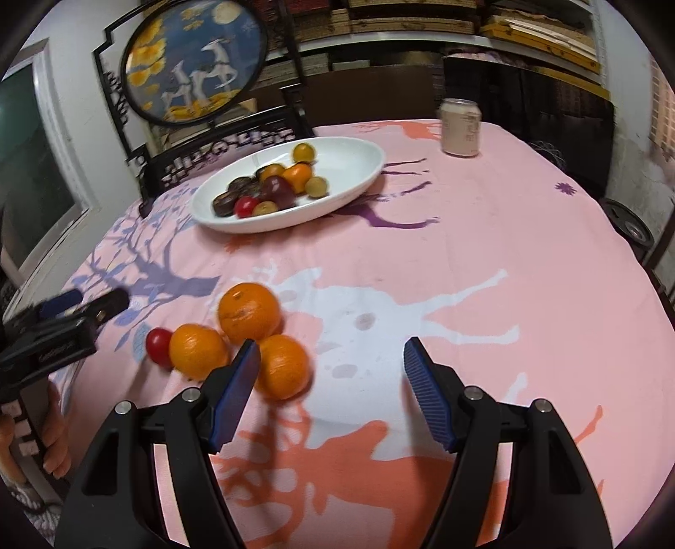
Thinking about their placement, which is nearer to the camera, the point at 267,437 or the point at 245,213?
the point at 267,437

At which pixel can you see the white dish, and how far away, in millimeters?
(359,169), 319 millimeters

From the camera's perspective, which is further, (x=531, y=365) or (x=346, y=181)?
(x=346, y=181)

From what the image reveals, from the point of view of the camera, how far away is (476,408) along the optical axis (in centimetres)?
6.5

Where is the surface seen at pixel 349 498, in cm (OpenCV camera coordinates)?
(0.8, 11.0, 9.2)

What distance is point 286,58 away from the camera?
0.886 m

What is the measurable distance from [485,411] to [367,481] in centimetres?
7.6

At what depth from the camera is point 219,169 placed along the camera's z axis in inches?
18.93

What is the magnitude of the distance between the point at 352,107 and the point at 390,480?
1.227 meters

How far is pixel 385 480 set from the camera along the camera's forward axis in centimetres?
9.7

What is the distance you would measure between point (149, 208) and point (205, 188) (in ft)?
0.725

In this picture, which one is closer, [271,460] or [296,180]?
[271,460]

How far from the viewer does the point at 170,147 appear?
1.161m

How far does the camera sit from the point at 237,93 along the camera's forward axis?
1.275 feet

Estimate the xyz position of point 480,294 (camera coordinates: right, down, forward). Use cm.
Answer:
(10.4, 1.4, 16.4)

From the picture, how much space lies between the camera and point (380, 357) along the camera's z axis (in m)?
0.149

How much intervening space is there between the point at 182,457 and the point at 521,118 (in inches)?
100.96

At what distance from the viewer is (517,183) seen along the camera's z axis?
26.3cm
